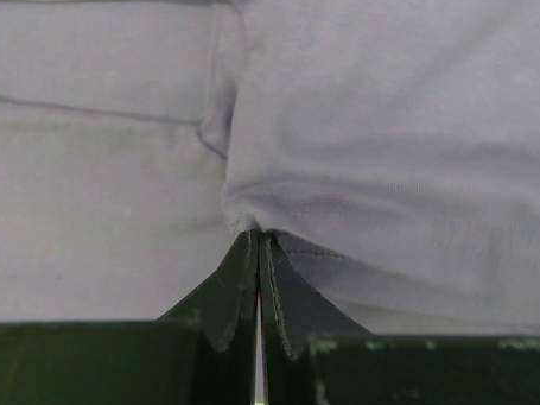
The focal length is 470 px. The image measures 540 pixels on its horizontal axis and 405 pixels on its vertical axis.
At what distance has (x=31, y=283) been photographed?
0.646 feet

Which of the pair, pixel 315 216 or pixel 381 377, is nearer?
pixel 381 377

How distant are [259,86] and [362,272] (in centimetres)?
7.4

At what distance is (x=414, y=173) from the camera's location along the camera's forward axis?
0.510ft

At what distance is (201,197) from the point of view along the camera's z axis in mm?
180

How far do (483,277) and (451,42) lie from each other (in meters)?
0.08

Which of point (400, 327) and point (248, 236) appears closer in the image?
point (248, 236)

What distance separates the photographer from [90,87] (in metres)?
0.17

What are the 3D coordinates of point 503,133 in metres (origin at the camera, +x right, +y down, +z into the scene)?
(0.077, -0.023, 0.153)

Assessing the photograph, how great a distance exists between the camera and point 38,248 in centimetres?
19.3

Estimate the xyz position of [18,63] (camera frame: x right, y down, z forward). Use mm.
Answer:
(-97, -53, 175)

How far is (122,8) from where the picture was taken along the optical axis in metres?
0.17

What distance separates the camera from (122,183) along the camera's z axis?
0.597 feet

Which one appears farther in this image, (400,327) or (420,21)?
(400,327)

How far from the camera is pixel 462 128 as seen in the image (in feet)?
0.51

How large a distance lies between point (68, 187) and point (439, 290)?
0.15 m

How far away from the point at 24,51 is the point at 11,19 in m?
0.01

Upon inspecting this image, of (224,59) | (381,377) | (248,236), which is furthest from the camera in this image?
(224,59)

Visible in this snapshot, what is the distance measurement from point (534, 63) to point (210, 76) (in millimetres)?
109

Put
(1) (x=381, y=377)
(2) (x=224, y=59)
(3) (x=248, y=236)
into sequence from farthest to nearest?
(2) (x=224, y=59)
(3) (x=248, y=236)
(1) (x=381, y=377)

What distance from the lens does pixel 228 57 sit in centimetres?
16.2

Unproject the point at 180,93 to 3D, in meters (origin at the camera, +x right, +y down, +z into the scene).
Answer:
(-0.033, -0.040, 0.171)

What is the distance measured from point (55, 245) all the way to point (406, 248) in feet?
0.46
